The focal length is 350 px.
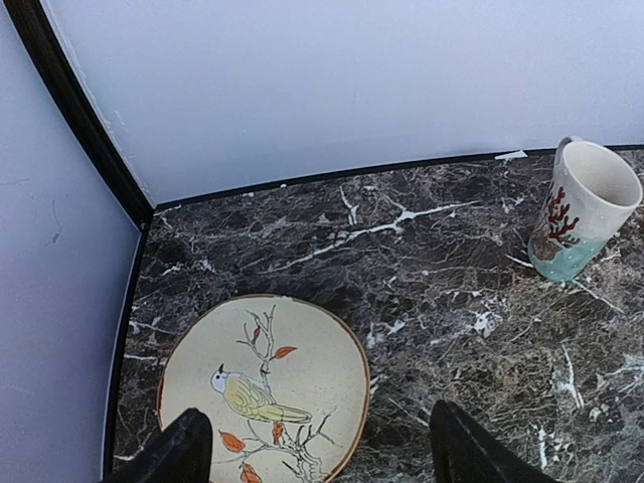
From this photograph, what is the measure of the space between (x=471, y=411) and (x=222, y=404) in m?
0.231

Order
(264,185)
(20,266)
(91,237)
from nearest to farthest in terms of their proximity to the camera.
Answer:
(20,266) → (91,237) → (264,185)

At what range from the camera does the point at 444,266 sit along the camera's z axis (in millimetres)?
365

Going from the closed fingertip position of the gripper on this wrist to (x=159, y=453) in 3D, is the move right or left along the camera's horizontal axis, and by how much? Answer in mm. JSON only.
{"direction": "left", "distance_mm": 39}

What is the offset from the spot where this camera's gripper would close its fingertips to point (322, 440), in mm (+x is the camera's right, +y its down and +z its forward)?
(5, 115, 170)

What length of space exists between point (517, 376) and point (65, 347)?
18.97 inches

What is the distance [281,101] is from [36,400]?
1.464 ft

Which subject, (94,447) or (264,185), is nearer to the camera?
(94,447)

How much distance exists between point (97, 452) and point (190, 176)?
402 millimetres

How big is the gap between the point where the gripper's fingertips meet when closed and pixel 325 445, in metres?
0.203

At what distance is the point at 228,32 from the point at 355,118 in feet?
0.651

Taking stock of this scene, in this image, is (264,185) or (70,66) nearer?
(70,66)

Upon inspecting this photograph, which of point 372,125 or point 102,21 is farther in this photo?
point 372,125

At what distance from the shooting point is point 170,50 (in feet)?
1.110

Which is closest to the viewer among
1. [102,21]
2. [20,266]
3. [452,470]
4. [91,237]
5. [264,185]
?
[452,470]

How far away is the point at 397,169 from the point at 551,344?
305mm

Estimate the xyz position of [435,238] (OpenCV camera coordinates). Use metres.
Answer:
(0.143, -0.005, 0.389)

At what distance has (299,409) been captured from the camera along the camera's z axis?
0.935 feet

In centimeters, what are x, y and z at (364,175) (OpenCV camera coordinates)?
(7.1, -9.3, 47.1)

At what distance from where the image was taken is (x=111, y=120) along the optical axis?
39.7 cm

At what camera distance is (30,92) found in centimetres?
28.8

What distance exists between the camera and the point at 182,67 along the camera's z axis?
1.177 ft

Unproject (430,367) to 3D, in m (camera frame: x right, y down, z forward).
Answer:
(0.110, 0.118, 0.300)

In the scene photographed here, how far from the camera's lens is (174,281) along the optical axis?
404mm

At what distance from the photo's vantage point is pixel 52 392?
0.270 meters

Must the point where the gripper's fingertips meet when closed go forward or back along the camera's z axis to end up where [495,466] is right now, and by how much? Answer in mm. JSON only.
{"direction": "back", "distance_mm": 36}

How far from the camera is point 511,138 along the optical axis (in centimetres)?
47.2
